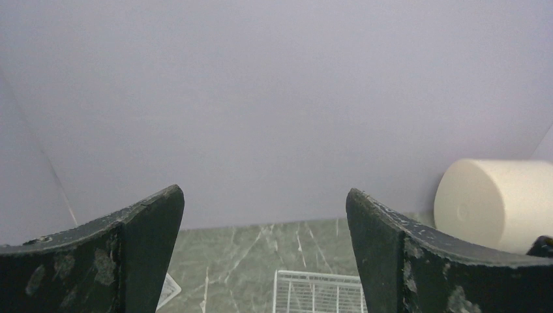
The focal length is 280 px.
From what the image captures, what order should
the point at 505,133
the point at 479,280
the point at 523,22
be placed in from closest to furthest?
the point at 479,280
the point at 523,22
the point at 505,133

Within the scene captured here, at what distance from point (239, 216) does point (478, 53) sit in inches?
26.13

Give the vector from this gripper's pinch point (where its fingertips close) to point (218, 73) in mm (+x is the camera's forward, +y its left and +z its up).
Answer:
(391, 103, 181)

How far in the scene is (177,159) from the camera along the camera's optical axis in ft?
2.06

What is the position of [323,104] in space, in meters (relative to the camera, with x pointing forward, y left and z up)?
(0.604, -0.103, 0.116)

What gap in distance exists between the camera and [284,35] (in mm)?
519

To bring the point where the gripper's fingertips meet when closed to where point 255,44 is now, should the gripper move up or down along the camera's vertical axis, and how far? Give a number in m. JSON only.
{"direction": "up", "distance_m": 0.229}

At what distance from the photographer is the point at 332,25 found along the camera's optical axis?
0.52m

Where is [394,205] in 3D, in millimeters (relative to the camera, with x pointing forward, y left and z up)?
(795, -336, -133)

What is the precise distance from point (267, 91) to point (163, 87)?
0.662ft

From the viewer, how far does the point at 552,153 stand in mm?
718

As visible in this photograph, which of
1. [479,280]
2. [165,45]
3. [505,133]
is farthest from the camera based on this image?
[505,133]

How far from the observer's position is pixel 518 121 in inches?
27.56

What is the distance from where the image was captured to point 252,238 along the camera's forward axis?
71.2cm

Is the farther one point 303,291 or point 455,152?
point 455,152

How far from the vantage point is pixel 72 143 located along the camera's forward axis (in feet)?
1.89

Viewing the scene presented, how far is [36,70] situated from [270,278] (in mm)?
607

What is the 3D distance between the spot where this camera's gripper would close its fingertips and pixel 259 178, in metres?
0.54

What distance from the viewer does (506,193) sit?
528mm

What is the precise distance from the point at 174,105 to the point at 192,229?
33.5 cm

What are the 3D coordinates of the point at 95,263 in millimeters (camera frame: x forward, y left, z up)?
(76, 49, -29)

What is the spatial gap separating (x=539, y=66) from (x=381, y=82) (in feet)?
1.22

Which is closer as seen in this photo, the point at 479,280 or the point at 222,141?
the point at 479,280

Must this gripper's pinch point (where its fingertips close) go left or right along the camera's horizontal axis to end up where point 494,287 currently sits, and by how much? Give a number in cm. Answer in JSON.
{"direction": "right", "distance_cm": 4.6}

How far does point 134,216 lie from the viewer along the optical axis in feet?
0.32

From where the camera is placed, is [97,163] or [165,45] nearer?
[165,45]
